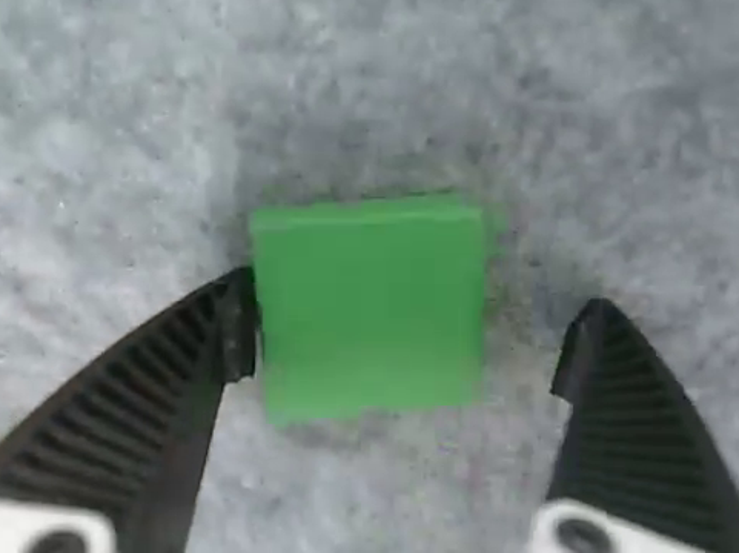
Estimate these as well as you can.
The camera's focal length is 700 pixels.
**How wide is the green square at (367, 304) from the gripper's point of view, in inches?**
1.5 in

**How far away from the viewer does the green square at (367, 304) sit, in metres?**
0.117 m

